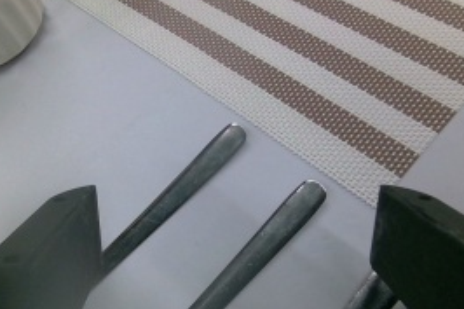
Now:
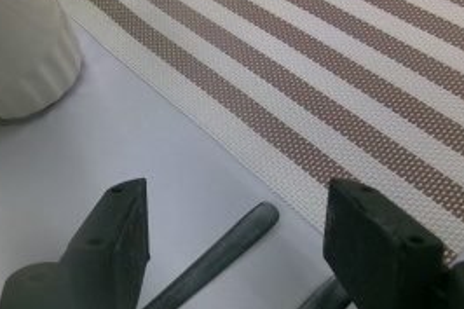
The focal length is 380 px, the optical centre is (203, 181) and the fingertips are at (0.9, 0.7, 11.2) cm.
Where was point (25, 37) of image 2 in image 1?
out of view
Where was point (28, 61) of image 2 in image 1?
out of view
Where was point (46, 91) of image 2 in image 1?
[7, 42]
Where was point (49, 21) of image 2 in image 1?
out of view
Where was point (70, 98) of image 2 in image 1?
[35, 50]
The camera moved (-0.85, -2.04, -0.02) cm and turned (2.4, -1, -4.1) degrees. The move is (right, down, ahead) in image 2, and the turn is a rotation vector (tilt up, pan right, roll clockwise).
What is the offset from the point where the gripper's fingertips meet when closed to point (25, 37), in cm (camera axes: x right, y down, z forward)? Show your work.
Same point in image 1: out of view, so can't triangulate
Depth by eye ≈ 15.2 cm
Right of the camera = (x − centre x) × depth ÷ focal length = (25 − 203) × 15.2 ÷ 380 = -7.1 cm
Down from the camera = (y − centre y) × depth ÷ focal length = (37 − 181) × 15.2 ÷ 380 = -5.8 cm
Offset = (right, down, depth) − fingertips = (-7.1, -5.8, 15.2) − (0.9, 0.7, 11.2) = (-8.0, -6.5, 4.0) cm
Between the fingers? no
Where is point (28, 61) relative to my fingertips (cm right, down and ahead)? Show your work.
Same point in image 1: out of view, so can't triangulate
Depth by eye ≈ 15.9 cm
Right of the camera = (x − centre x) × depth ÷ focal length = (28 − 203) × 15.9 ÷ 380 = -7.3 cm
Down from the camera = (y − centre y) × depth ÷ focal length = (61 − 181) × 15.9 ÷ 380 = -5.0 cm
Offset = (right, down, depth) − fingertips = (-7.3, -5.0, 15.9) − (0.9, 0.7, 11.2) = (-8.2, -5.7, 4.7) cm
Between the fingers? no
